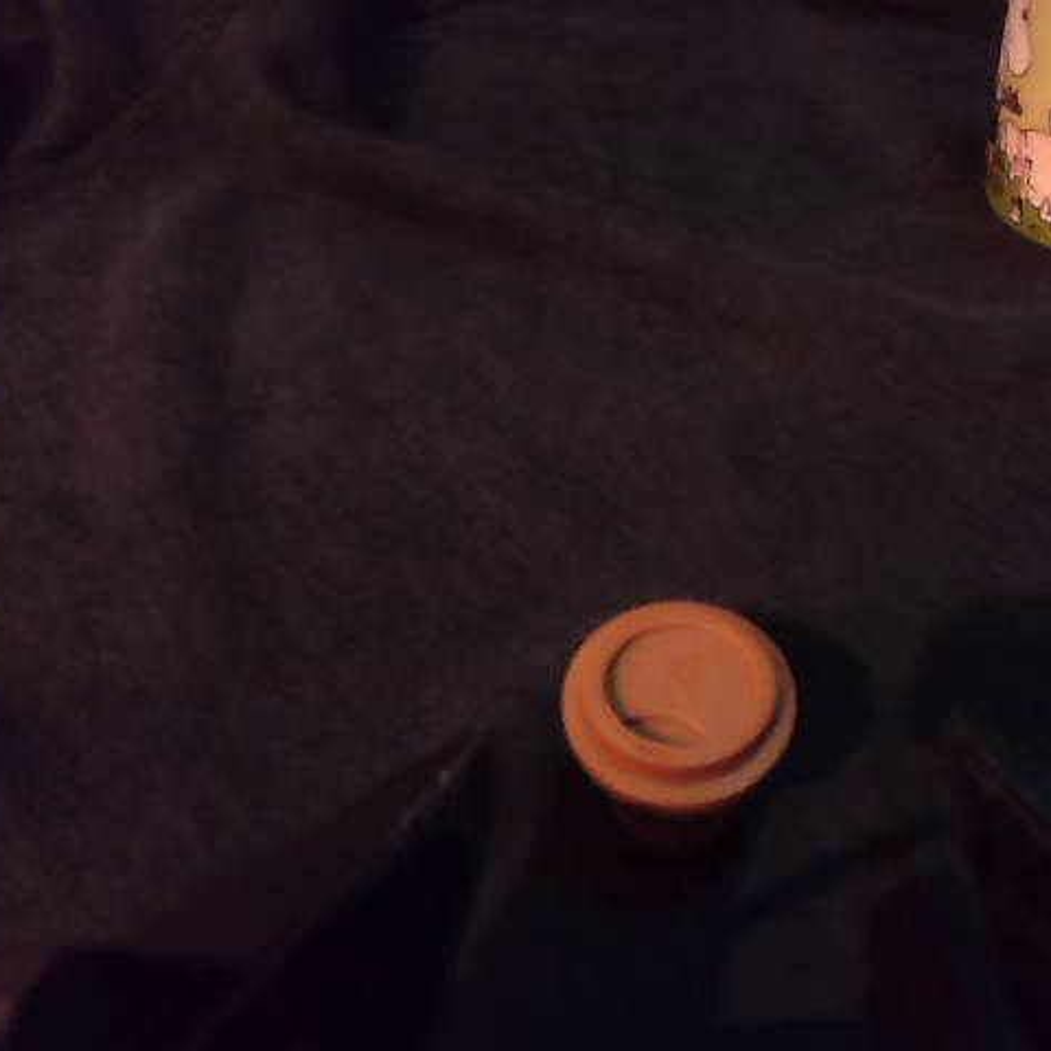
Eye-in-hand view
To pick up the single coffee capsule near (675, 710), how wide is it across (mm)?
29 millimeters.
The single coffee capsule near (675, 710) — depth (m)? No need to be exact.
0.12 meters.
